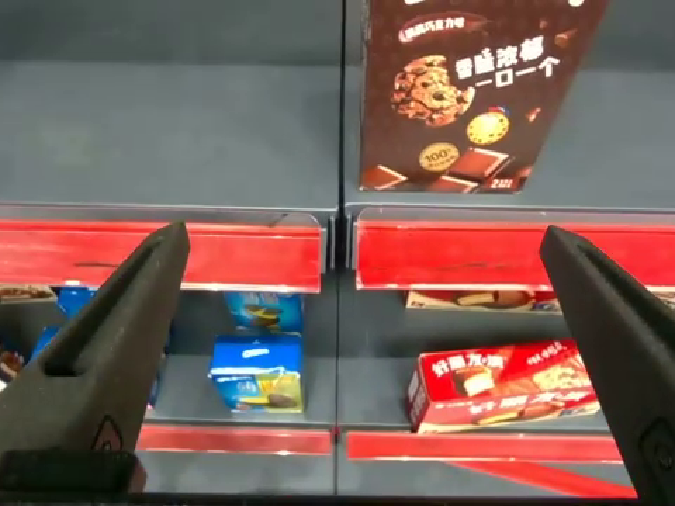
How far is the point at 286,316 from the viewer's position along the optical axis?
0.60 meters

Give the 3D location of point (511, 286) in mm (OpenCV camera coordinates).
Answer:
(98, 19, 259)

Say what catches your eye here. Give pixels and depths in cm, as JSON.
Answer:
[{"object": "brown cookie box", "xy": [478, 85], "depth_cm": 19.9}]

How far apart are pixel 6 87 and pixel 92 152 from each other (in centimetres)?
10.6

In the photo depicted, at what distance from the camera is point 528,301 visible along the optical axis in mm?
641

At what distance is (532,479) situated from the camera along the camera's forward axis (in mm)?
843

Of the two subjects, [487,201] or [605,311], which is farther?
[487,201]

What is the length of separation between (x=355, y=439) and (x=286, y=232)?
1.393ft

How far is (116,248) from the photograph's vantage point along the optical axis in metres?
0.25

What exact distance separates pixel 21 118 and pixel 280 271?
20.3 cm

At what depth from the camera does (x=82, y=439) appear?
7.0 cm

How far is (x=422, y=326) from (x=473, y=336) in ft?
0.24

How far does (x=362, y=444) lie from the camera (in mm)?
591

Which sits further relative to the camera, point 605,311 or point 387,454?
point 387,454

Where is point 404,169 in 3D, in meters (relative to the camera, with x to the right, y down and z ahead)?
(0.035, -0.044, 0.242)

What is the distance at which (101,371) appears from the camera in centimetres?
7.7

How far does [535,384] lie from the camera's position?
0.50m
